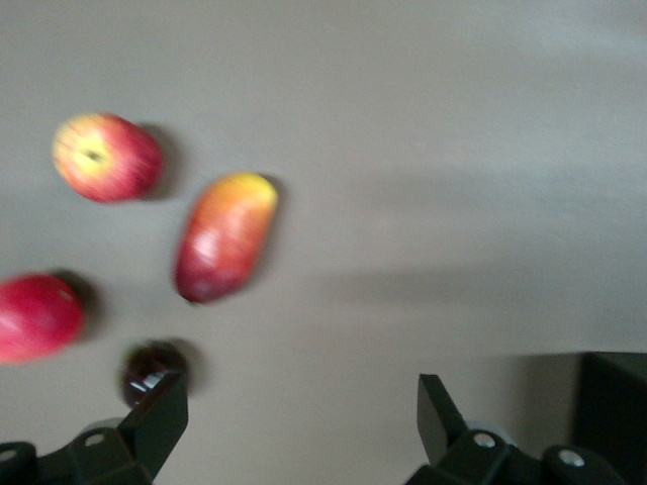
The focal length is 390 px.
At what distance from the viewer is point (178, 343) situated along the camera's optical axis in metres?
0.38

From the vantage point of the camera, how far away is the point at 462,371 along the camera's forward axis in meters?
0.38

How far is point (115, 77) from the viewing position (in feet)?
1.12

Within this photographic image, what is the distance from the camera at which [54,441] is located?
1.289 ft

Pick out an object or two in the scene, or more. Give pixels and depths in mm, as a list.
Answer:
- apple (106, 157): 294 mm
- box (618, 403): 333 mm
- plain red fruit (35, 316): 314 mm
- mango (223, 236): 308 mm

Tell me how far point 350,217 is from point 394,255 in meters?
0.05

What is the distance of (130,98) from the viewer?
34.5 centimetres

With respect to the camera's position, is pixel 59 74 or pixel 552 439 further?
pixel 552 439

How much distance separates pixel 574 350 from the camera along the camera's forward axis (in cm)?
37.7

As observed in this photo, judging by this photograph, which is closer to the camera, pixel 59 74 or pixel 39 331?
pixel 39 331

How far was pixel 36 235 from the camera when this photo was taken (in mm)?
363

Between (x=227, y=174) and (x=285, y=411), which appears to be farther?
(x=285, y=411)

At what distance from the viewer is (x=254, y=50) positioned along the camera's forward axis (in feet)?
1.11

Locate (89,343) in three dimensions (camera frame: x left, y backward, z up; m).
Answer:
(0.231, -0.378, -0.094)

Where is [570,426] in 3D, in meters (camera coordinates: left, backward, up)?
(-0.244, -0.389, -0.180)

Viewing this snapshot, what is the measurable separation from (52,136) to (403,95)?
0.32 m

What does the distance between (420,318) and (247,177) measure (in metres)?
0.20

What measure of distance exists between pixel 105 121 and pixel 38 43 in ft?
0.41
